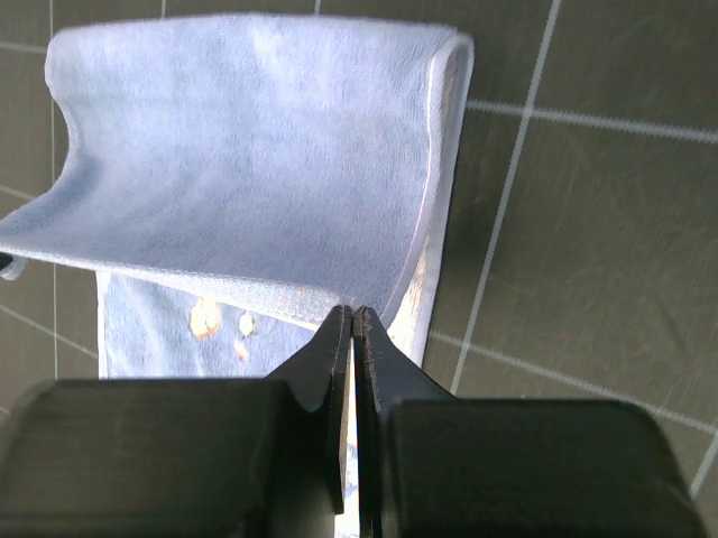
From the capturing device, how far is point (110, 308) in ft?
1.051

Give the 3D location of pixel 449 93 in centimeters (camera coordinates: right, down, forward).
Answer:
(3.8, -7.5, 18.6)

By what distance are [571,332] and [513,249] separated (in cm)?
4.4

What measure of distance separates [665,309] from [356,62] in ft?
0.545

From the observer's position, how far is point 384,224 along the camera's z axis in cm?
20.7

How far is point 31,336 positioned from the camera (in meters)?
0.374

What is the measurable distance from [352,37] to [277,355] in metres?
0.172

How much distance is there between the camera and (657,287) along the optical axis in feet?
0.567

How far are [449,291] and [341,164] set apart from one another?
81 mm

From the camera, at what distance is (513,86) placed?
7.18 inches

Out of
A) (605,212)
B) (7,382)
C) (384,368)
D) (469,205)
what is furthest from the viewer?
(7,382)

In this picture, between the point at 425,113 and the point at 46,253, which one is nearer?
the point at 425,113

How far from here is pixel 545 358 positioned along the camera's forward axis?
196 millimetres

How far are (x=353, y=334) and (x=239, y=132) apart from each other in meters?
0.166

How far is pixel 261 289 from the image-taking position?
0.191 m

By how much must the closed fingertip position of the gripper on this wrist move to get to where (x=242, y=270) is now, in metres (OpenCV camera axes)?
(-0.054, -0.017, 0.063)

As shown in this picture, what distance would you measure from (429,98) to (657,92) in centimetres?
8.5

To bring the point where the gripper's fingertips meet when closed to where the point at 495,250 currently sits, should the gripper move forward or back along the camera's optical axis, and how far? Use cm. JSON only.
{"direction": "forward", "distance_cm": 4.8}

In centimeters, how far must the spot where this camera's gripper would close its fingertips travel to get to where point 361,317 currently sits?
1.9

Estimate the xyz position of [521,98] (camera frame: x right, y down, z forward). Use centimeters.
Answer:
(6.7, -7.1, 18.2)

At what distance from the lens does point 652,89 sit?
162 millimetres

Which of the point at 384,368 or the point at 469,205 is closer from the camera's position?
the point at 384,368

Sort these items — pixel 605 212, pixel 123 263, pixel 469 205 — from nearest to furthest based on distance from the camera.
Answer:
pixel 605 212 < pixel 469 205 < pixel 123 263

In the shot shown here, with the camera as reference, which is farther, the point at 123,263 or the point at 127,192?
the point at 127,192

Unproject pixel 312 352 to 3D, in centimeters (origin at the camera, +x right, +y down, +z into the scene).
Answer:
(-1.1, 1.9, 10.0)

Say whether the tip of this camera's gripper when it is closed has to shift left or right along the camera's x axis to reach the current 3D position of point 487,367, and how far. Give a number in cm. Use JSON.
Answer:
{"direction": "right", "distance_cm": 6.3}

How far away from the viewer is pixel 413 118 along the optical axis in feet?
0.627
